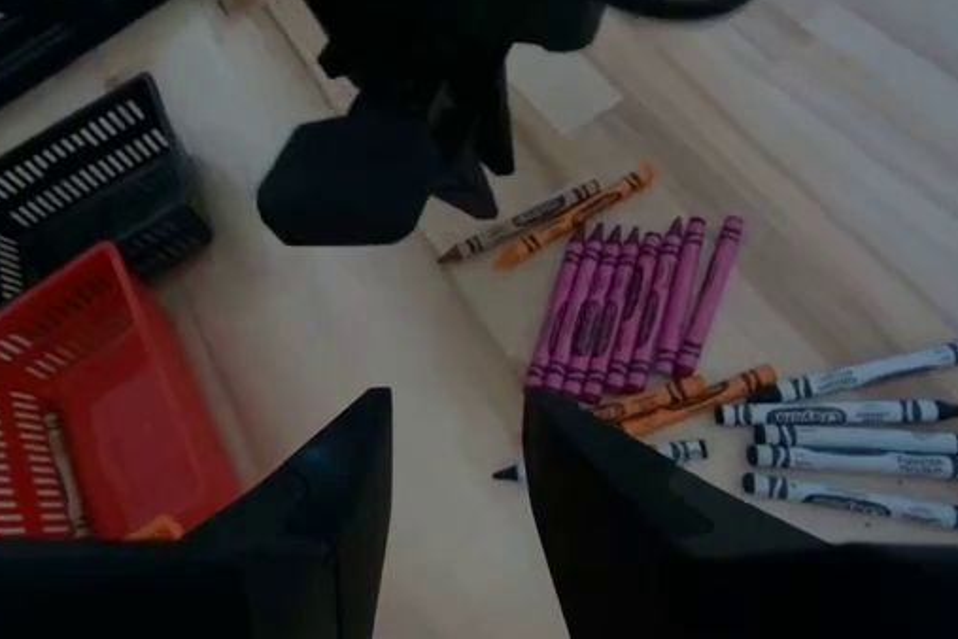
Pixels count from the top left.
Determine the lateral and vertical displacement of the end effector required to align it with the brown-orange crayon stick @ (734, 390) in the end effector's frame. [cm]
It's 13.2 cm right and 7.2 cm down.

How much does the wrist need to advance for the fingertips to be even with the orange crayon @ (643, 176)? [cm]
22.4 cm more.

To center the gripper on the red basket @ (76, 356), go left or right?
Left, as far as I can tell.

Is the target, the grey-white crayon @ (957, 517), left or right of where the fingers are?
Right.

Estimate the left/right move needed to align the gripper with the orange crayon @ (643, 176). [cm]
It comes to 11.5 cm right.

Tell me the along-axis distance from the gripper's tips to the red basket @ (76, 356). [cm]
22.6 cm forward.

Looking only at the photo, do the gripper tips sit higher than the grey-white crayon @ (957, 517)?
Yes.

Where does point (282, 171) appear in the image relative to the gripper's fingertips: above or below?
In the image, point (282, 171) is above the gripper's fingertips.

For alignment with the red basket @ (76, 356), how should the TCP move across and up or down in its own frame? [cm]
The gripper should go 19.9 cm left and 9.9 cm down.

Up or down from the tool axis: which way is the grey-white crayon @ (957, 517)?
It's down in the gripper's frame.

